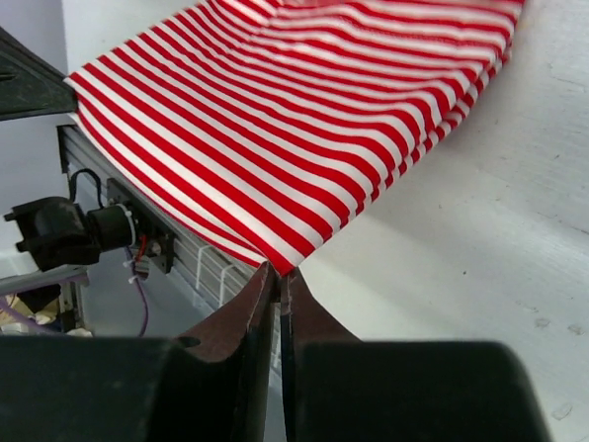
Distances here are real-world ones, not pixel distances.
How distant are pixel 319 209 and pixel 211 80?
11.5cm

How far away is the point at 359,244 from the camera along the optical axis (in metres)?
0.292

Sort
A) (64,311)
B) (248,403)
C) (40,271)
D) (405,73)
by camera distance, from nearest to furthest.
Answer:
(248,403) → (405,73) → (40,271) → (64,311)

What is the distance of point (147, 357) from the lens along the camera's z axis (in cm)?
3.2

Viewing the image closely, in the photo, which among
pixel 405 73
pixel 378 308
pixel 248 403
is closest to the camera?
pixel 248 403

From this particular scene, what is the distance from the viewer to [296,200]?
0.158 m

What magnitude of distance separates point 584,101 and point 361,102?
0.103m

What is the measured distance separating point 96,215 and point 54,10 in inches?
15.21

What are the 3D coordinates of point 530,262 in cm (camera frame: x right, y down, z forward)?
(12.9, 2.3, 20.8)

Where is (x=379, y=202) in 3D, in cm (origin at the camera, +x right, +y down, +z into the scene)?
(6.0, -1.3, 27.0)

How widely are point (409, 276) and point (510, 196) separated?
0.086 meters

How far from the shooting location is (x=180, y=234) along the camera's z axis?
0.502 metres

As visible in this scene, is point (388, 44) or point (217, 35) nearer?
point (388, 44)

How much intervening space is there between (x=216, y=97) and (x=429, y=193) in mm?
140

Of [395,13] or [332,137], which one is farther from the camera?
[395,13]

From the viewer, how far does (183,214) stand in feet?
0.580

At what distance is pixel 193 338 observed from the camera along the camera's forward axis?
0.243 feet

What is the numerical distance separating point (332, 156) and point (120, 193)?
513 millimetres

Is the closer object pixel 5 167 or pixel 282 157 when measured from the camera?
pixel 282 157

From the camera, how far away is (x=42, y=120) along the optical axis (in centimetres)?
71.7

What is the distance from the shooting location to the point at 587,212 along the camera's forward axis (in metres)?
0.185

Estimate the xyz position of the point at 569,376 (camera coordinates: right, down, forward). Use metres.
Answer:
(0.150, 0.084, 0.206)

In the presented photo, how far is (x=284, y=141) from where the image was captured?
181mm
